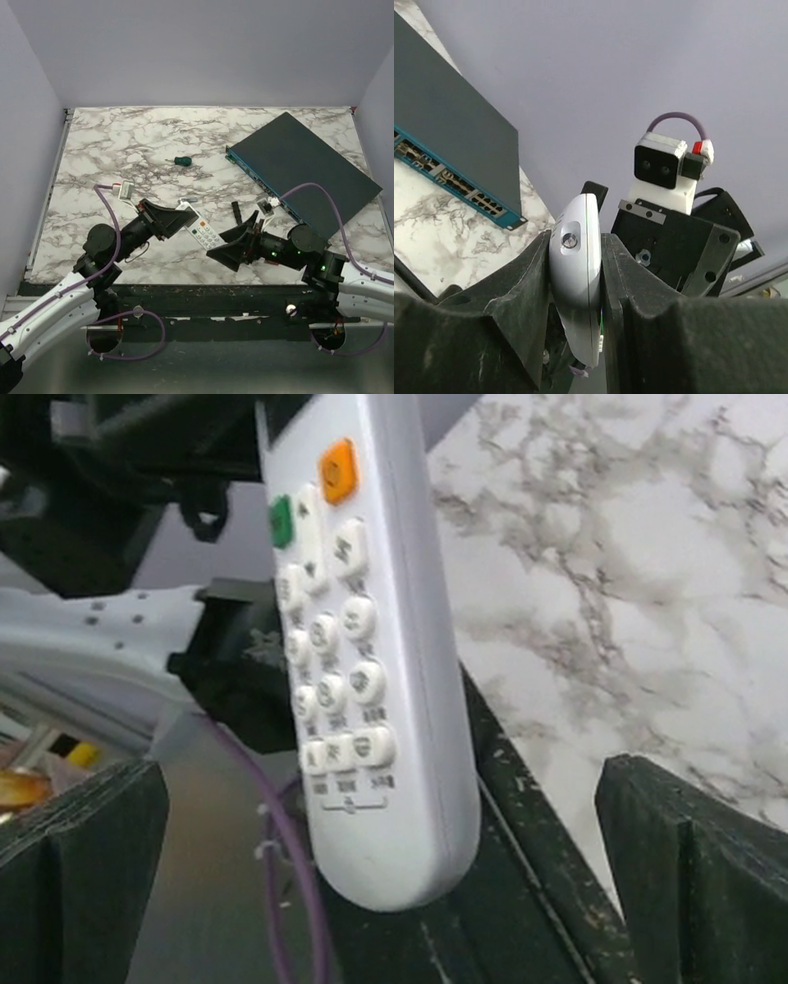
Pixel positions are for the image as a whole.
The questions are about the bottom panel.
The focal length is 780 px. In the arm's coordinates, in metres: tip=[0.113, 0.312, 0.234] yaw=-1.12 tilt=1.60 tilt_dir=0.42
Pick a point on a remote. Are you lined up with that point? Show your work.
Remote: at (364, 612)
Where the gripper would land, going straight down: (380, 777)
Offset right in the picture: about 0.022 m (measured in the arm's xy plane; from this camera angle, the point appears left of the landing spot)
Offset up in the picture: about 0.008 m
Picture right, in the arm's axes = (cos(yaw), sin(yaw)) = (cos(-1.12), sin(-1.12)) = (0.436, -0.900)
Picture up, in the arm's axes = (-sin(yaw), cos(yaw)) = (0.900, 0.436)
Move = offset right * picture right + offset up * picture up = 0.022 * (0.436, -0.900) + 0.008 * (0.900, 0.436) = (0.017, -0.016) m
Target = tip + move = (0.113, 0.312) + (0.017, -0.016) = (0.130, 0.296) m
Length of the move = sqrt(0.017^2 + (-0.016)^2) = 0.023 m
Lined up (within 0.02 m)? 0.023 >= 0.02, so no
